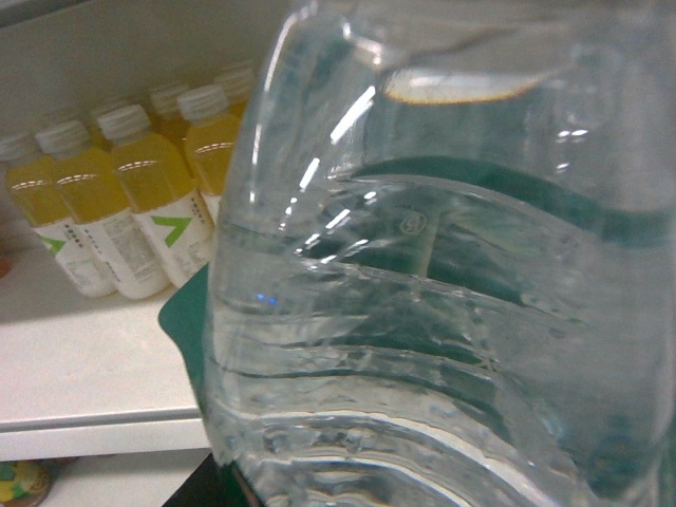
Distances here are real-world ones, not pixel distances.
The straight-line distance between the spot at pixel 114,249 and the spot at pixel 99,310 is 10 cm.
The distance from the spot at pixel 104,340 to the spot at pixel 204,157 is 21 cm.
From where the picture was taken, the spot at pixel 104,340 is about 41 cm away.
